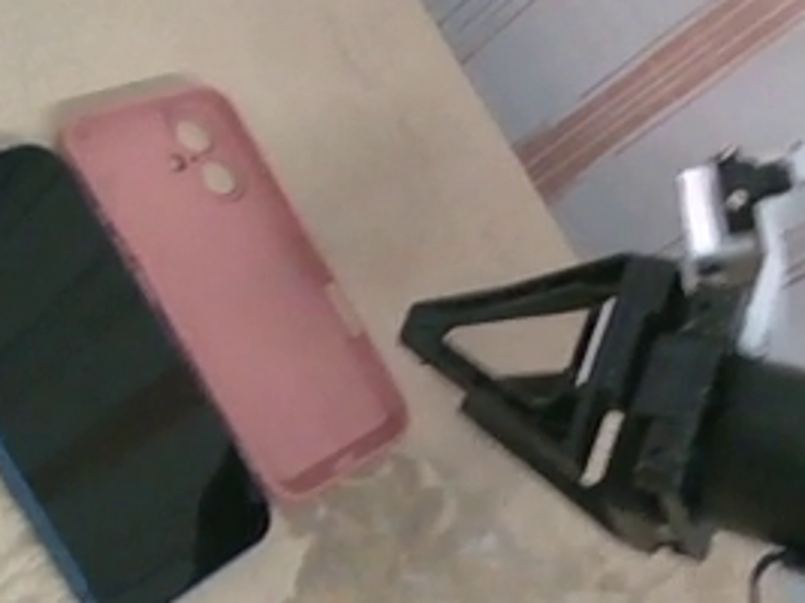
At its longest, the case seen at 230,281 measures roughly 15.9 cm.
